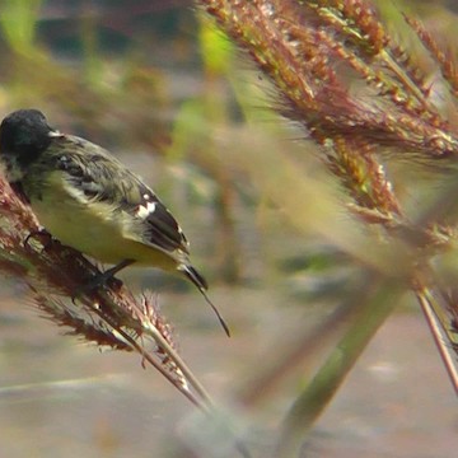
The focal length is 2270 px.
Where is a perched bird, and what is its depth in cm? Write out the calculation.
Pixel: (92, 199)
Opposite edges: (0, 127), (227, 328)
Size in pixels = √((227 − 0)² + (328 − 127)²) = 303 px
True size ≈ 11.2 cm
Depth = focal length × true size ÷ size in pixels = 2270 × 11.2 ÷ 303 = 83.9 cm
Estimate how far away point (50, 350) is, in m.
1.048
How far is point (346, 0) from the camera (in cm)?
53.8
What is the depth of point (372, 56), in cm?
54.0
